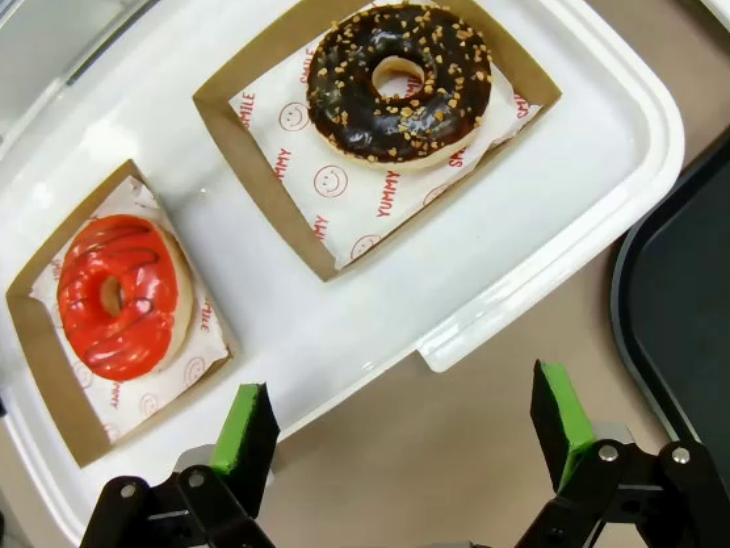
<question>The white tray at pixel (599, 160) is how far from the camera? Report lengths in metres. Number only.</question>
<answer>0.219</answer>
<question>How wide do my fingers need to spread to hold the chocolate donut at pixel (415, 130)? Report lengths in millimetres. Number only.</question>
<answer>88</answer>
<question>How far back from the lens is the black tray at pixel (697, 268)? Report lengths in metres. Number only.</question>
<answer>0.208</answer>
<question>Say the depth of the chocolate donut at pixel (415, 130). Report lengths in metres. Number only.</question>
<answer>0.207</answer>
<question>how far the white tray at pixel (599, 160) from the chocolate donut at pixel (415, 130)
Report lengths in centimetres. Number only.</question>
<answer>9.7</answer>
